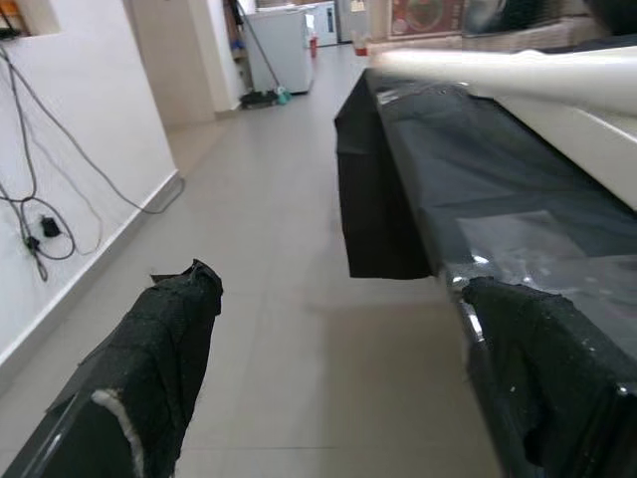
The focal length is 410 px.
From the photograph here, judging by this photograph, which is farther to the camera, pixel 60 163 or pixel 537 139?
pixel 60 163

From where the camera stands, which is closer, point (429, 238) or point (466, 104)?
point (429, 238)

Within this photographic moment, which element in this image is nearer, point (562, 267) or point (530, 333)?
point (530, 333)

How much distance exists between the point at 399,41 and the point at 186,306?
1076 millimetres

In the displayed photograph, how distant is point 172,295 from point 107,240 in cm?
164.9

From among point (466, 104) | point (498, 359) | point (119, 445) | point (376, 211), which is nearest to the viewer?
point (119, 445)

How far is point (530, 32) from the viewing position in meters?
0.953

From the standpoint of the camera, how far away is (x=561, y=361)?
6.9cm

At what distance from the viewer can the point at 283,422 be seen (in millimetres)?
911

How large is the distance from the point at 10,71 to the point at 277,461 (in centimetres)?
124.5

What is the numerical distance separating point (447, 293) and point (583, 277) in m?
0.058

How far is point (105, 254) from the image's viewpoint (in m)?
1.496

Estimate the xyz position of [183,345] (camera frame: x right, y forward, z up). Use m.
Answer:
(-0.027, 0.077, -0.020)

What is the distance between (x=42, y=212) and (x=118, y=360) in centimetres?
142.1

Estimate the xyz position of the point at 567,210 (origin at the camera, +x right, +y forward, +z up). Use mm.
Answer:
(137, 225, 18)

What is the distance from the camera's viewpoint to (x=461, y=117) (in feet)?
1.251

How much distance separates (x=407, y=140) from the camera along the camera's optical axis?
35.4 cm

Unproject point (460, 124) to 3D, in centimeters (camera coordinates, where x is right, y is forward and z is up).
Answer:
(12.4, 36.3, 10.6)

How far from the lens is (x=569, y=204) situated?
0.230 meters

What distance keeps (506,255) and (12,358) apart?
1341mm

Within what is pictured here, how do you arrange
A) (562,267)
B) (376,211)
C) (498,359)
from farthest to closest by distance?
(376,211), (562,267), (498,359)

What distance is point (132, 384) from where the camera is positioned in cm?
6.1

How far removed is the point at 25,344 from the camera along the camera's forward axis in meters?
1.143
